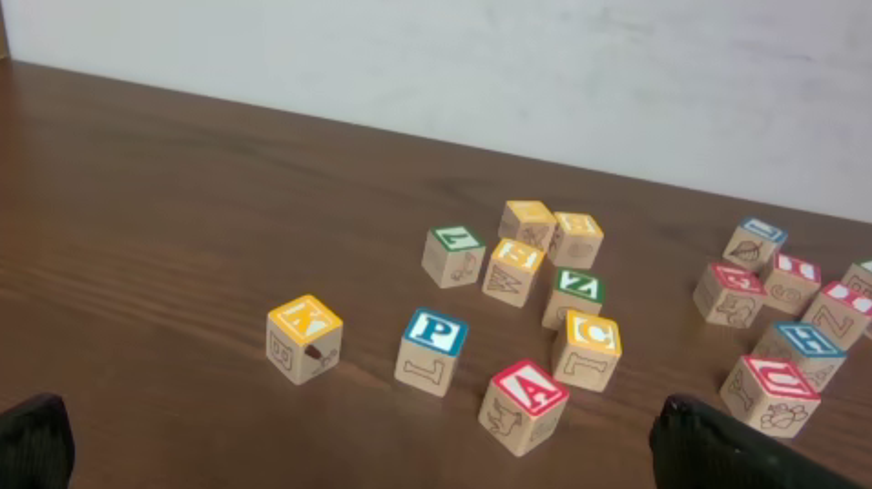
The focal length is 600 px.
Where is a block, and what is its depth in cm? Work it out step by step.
Location: (526, 398)
Opposite edges: (492, 379), (552, 432)
Size in the image = sqrt((552 - 492)^2 + (432 - 379)^2) = 80 px
Real size: about 4.1 cm
Distance from the camera = focal length * real size / size in the image = 600 * 4.1 / 80 = 30.8 cm
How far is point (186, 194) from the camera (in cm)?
47.4
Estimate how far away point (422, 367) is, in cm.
31.7
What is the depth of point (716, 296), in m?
0.398
